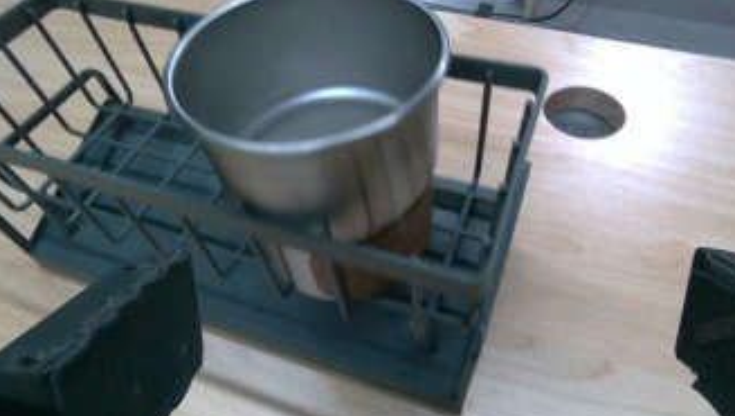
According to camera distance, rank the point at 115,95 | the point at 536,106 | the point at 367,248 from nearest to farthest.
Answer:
the point at 367,248, the point at 536,106, the point at 115,95

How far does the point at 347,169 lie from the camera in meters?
0.122

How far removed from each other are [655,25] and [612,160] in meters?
1.520

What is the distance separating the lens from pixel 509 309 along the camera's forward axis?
22.3cm

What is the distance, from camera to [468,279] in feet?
0.392

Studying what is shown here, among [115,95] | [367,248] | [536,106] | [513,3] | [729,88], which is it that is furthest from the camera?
[513,3]

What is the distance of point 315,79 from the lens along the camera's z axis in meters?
0.183

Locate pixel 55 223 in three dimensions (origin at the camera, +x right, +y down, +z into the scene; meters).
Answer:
(-0.159, 0.008, 0.258)

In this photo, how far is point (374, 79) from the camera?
0.589 ft

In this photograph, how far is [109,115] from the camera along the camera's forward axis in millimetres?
274

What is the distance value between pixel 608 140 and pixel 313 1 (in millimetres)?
203

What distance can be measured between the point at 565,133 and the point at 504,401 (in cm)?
16.9

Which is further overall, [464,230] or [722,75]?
[722,75]

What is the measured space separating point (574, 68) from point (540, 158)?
0.092 meters

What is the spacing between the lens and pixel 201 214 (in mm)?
147

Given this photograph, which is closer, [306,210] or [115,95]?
[306,210]

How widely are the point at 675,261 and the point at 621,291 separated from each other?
0.034 meters

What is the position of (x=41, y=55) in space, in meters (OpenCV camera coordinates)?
(-0.251, -0.118, 0.397)

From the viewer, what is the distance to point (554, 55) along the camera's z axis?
1.121 ft

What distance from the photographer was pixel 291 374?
215mm

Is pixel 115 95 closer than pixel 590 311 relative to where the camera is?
No

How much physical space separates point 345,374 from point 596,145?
196 millimetres

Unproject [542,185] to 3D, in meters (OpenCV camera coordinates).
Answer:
(0.098, -0.013, 0.268)
